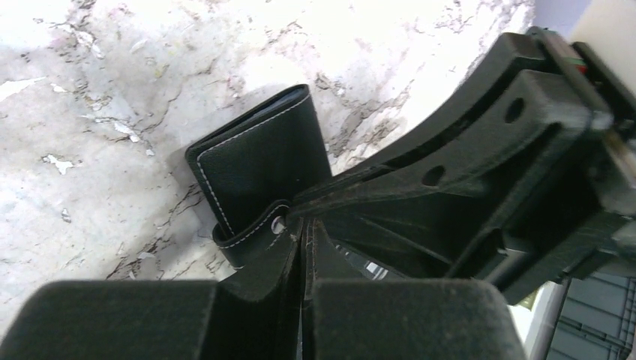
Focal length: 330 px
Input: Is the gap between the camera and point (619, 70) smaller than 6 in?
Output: yes
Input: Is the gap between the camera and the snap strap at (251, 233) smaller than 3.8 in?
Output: no
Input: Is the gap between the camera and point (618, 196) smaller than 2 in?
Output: no
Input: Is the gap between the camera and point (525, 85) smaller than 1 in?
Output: no
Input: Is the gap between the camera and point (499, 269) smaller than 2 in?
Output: no
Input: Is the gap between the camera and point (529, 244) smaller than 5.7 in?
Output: yes
